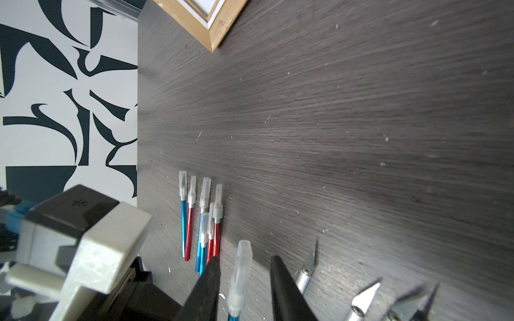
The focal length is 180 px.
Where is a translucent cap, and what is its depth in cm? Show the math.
Position in the image: (206, 186)
Edges: (203, 207), (206, 177)
Apparent span = sqrt((206 - 203)^2 + (207 - 177)^2) = 30 px
Actual span ≈ 4.1 cm
Distance = focal length * actual span / apparent span = 180 * 4.1 / 30 = 24.6 cm
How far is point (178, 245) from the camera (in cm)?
34.5
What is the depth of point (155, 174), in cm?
45.0
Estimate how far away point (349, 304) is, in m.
0.13
